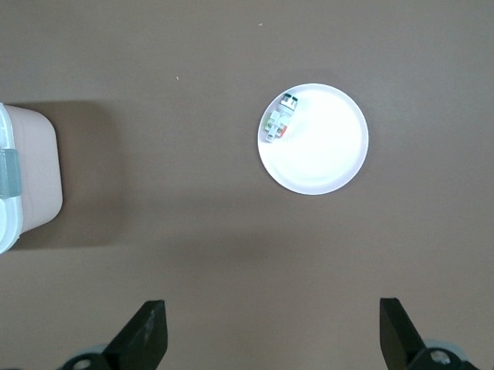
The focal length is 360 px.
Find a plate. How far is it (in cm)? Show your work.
Position in the image: (320, 153)
Opposite edges: (313, 83), (313, 194)
Size in the image = 194 - 83 = 111 px
True size ≈ 18.5 cm
Distance from the camera = focal length × true size / size in the image = 360 × 18.5 / 111 = 60.0 cm
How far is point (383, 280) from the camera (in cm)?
63.9
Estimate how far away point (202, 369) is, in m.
0.661
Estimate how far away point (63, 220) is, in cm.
64.3
